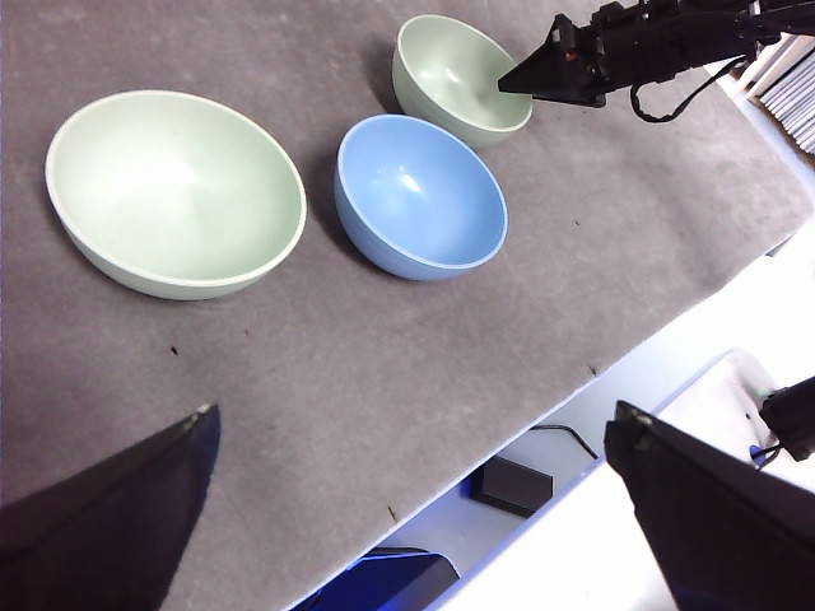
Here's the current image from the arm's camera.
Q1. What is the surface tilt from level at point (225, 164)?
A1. 58°

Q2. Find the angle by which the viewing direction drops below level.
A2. 50°

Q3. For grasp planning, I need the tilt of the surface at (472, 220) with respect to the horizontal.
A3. 57°

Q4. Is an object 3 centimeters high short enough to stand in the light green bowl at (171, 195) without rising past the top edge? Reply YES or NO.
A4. YES

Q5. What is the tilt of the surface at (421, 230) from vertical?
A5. 79°

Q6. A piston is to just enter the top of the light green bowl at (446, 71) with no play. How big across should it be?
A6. 13 centimeters

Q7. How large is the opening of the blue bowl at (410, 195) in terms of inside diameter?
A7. 13 centimeters

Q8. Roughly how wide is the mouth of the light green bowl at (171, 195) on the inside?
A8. 13 centimeters

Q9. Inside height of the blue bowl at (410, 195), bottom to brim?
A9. 5 centimeters

